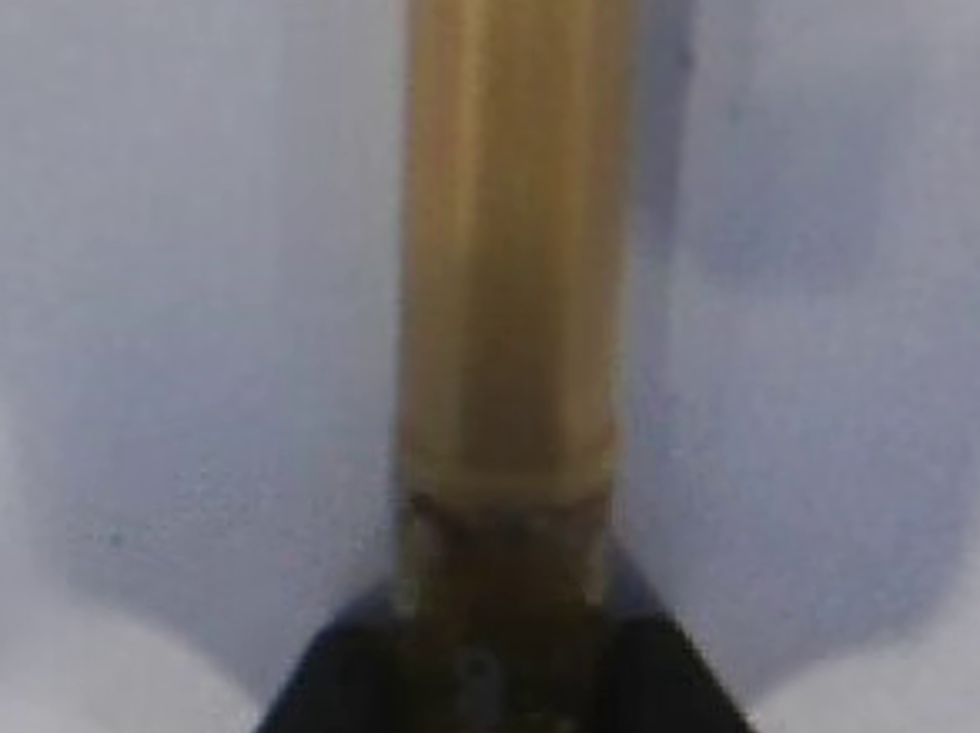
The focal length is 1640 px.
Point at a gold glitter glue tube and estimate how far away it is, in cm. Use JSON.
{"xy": [520, 8], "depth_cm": 8.8}
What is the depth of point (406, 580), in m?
0.106
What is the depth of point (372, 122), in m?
0.100
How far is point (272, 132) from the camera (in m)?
0.100
